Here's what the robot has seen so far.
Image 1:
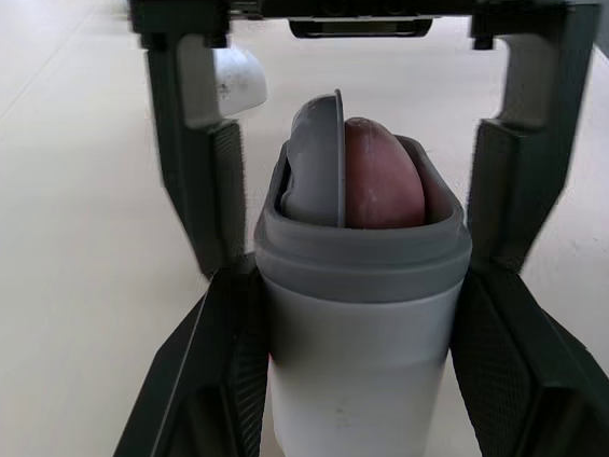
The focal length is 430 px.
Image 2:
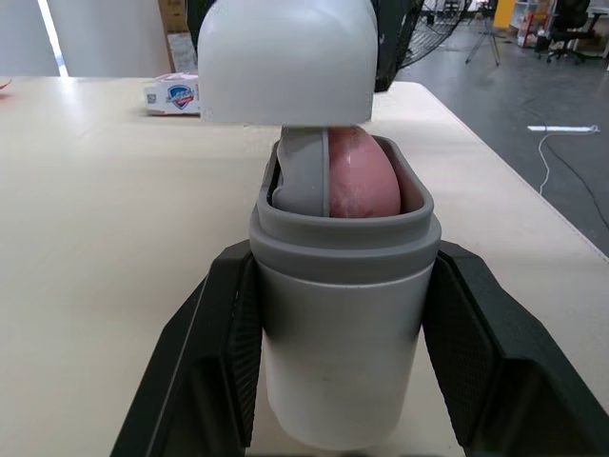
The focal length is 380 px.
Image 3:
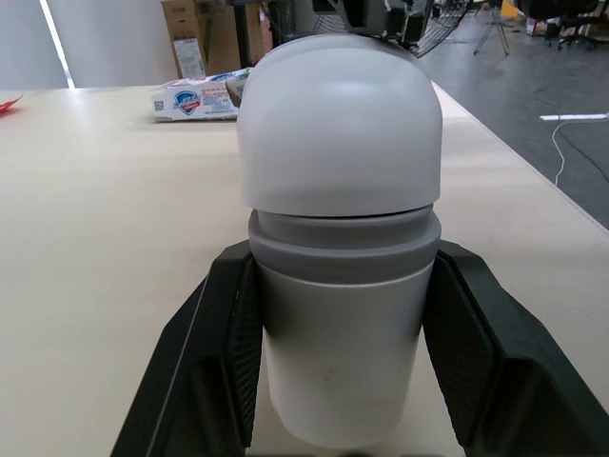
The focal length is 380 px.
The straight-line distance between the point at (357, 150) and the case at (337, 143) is 0.4 cm.
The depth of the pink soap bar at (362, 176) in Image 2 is 7.6 cm.
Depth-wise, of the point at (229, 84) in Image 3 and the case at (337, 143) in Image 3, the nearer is the case at (337, 143) in Image 3.
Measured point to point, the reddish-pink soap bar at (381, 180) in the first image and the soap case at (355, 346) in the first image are 3.0 cm apart.
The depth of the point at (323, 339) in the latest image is 7.9 cm.
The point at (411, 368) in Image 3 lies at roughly 9.3 cm from the camera.
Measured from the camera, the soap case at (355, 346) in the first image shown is 7.4 cm away.
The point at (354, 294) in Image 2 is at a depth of 7.1 cm.
